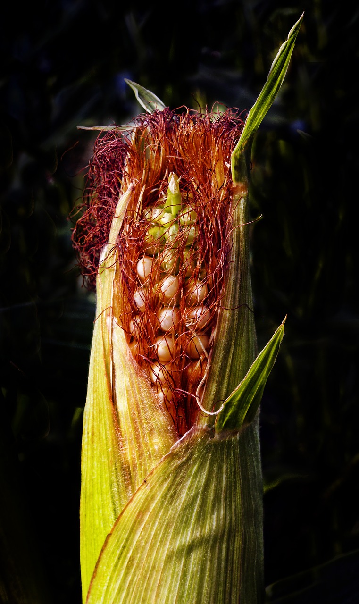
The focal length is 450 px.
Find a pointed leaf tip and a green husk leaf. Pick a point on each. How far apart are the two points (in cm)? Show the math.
Pointed leaf tip: pixel (264, 101), depth: about 11.6 cm
Green husk leaf: pixel (113, 418), depth: about 13.1 cm
Offset in the image plane: about 9.5 cm
Depth offset = 13.1 - 11.6 = 1.5 cm
Distance = sqrt(offset in the image plane^2 + depth offset^2) = sqrt(9.5^2 + 1.5^2) = 9.6 cm
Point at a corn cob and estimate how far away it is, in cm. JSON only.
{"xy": [167, 242], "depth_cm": 13.5}
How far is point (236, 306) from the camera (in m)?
0.128
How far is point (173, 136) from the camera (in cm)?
15.0
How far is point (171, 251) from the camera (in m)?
0.136
